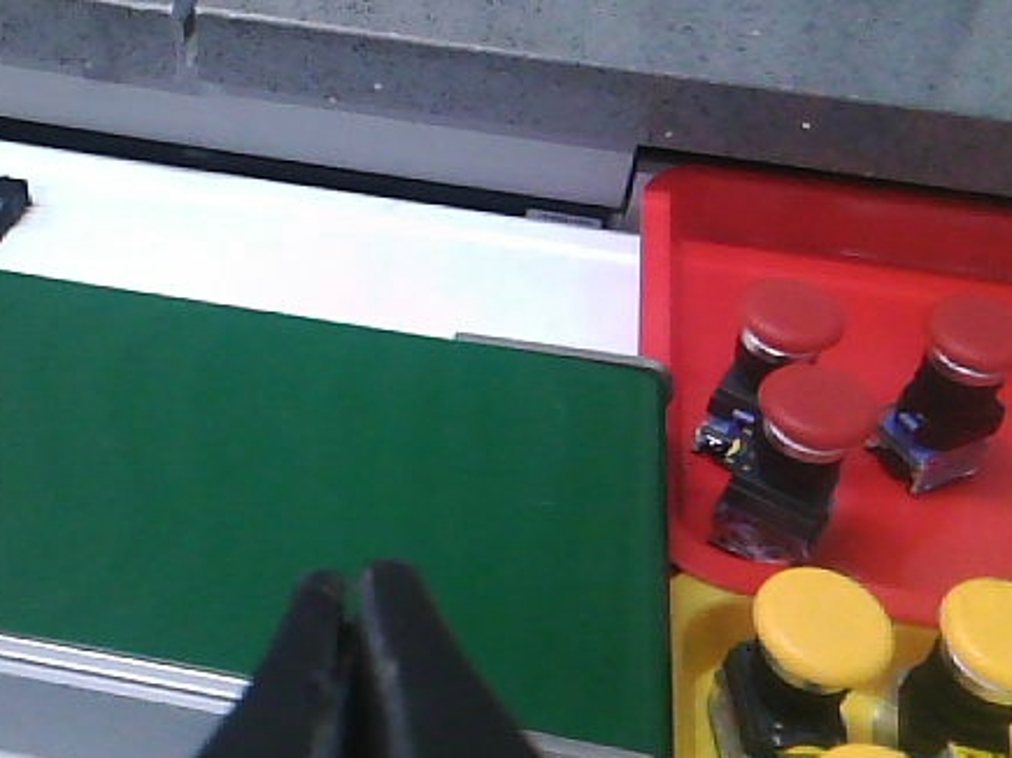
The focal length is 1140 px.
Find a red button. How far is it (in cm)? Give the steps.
Position in the image: (792, 315)
Edge pixels: (743, 318), (843, 318)
Size in the image = 843 - 743 = 100 px
True size ~ 3.5 cm
Depth = focal length * true size / size in the image = 1140 * 3.5 / 100 = 39.9 cm
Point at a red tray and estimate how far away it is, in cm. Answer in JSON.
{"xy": [892, 249], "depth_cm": 55.7}
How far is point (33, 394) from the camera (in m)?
0.390
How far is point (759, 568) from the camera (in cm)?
39.4
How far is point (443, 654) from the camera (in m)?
0.093
